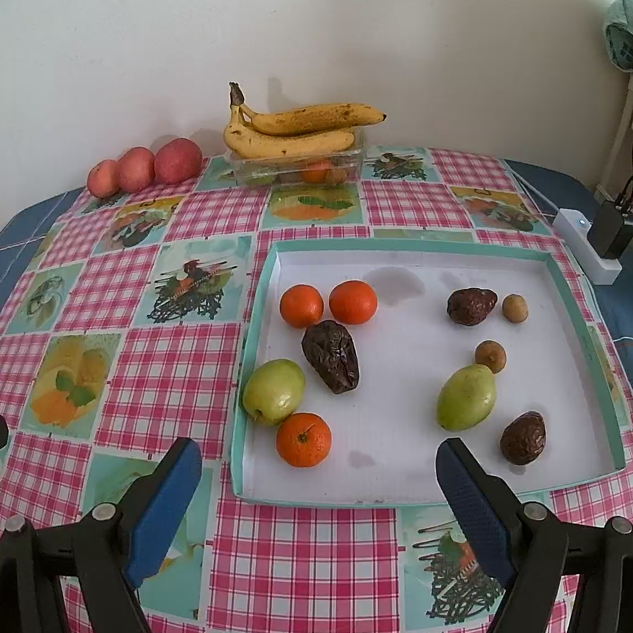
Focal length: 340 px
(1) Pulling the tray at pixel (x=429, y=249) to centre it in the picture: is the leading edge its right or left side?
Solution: left
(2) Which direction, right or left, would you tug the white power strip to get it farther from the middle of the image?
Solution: right
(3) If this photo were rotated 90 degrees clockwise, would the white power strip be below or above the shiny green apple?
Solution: below
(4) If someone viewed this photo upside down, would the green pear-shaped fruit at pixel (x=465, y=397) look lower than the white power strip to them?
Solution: no
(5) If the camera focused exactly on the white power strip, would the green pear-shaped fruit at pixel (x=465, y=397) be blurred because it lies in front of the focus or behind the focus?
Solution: in front of the focus
